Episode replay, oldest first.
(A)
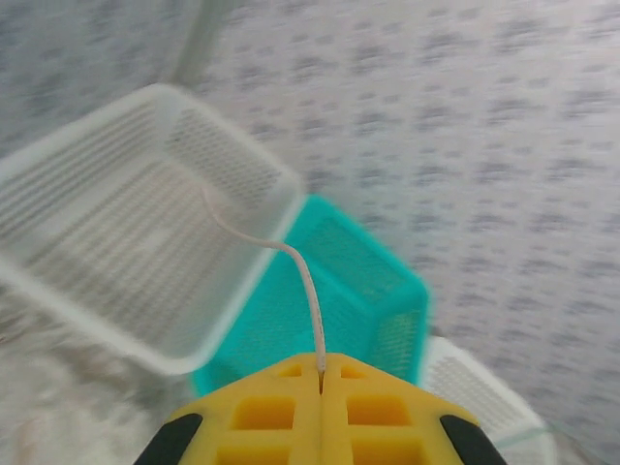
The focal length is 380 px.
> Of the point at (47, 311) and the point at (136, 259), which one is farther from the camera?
the point at (136, 259)
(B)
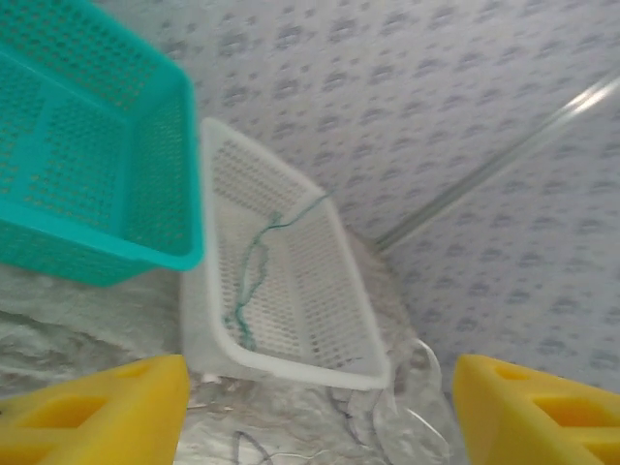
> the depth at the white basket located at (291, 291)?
0.582 m
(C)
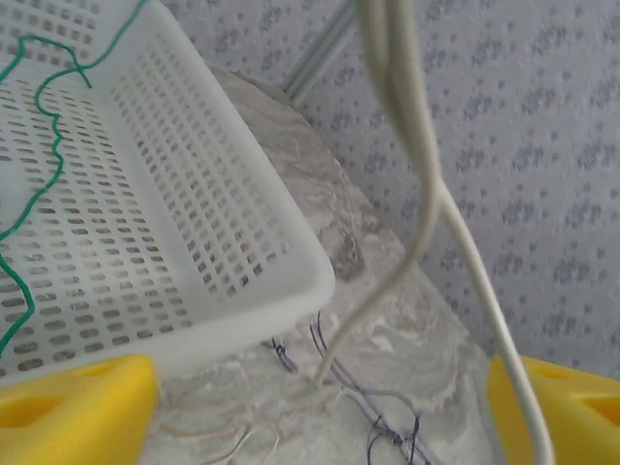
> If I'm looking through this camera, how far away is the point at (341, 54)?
0.750 m
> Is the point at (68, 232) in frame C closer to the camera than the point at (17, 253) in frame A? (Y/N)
Y
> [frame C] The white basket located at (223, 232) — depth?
0.289 m
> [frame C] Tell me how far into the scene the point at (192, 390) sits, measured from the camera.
0.251 m
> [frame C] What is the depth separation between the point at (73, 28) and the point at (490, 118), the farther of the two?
0.283 m
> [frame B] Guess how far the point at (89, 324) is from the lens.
0.331 m
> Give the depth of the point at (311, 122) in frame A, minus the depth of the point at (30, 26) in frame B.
0.135 m
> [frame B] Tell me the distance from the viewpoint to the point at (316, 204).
0.645 m
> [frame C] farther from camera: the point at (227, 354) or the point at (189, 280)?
the point at (189, 280)
